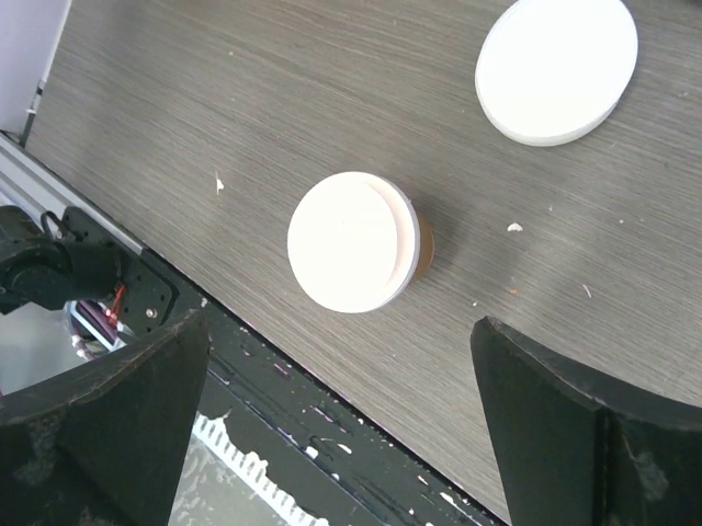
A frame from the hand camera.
If you measured from the camera, how much farther would point x=143, y=285 be than point x=355, y=149? In centimeters, please. about 9.7 centimeters
Need depth of point x=229, y=430 from the camera. In centimeters, please. about 45.4 centimeters
point x=610, y=330 vs point x=359, y=465, which is further away point x=359, y=465
